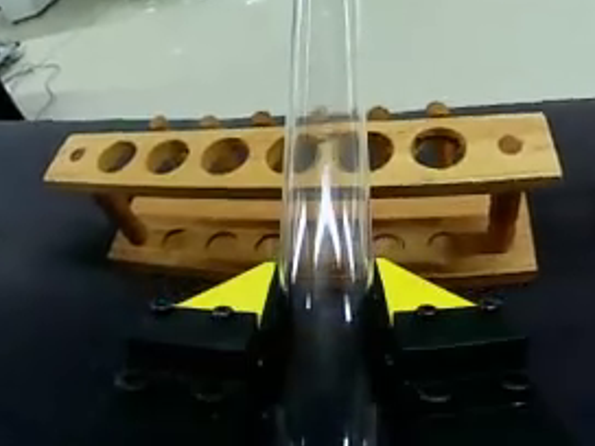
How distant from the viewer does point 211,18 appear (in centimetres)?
218.6

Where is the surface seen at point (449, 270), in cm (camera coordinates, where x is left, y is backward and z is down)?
(-7.3, -21.9, 2.5)

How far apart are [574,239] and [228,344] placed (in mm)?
210

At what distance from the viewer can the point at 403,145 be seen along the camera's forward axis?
0.576 feet

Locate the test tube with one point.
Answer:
[327, 73]

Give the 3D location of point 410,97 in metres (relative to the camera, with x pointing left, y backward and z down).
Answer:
(-0.387, -1.513, -0.426)

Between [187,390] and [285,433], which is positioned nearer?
[187,390]

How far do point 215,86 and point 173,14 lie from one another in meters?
0.874

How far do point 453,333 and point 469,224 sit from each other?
0.163 m

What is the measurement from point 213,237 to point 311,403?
0.570ft

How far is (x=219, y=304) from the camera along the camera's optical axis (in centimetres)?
9.4

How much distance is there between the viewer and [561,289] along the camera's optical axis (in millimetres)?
205

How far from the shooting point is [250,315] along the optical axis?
0.089m

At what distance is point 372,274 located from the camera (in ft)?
0.360

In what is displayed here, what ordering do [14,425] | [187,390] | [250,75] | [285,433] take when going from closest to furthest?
1. [187,390]
2. [285,433]
3. [14,425]
4. [250,75]

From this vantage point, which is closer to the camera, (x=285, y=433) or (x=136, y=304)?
(x=285, y=433)

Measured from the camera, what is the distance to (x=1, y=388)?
23.7 cm

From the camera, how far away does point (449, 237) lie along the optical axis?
0.229m
